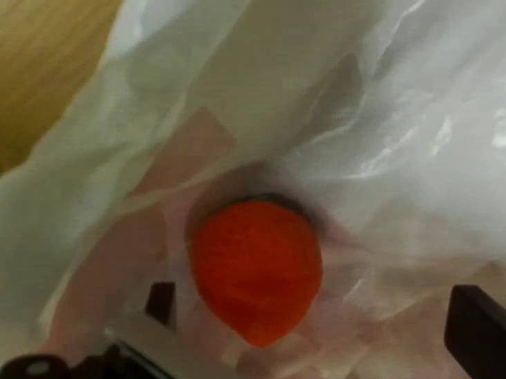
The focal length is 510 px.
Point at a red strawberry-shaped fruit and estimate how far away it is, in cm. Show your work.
Pixel: (256, 272)
Edge pixels: (220, 208), (299, 323)
Apparent size = sqrt((299 - 220)**2 + (323 - 208)**2) = 140 px
True size ~ 4.7 cm
Depth = focal length * true size / apparent size = 510 * 4.7 / 140 = 17.1 cm
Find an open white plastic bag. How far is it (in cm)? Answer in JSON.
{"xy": [505, 89], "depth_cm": 14.9}
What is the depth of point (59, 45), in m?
0.167
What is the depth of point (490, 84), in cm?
14.9
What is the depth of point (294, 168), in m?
0.172
